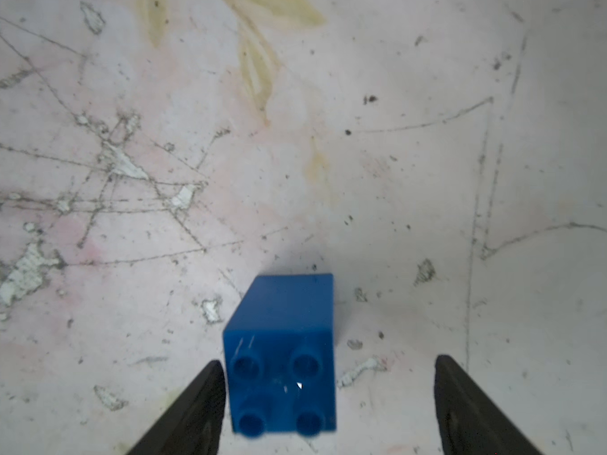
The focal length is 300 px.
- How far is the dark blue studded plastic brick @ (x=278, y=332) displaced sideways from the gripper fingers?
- Left: 1.4 cm.
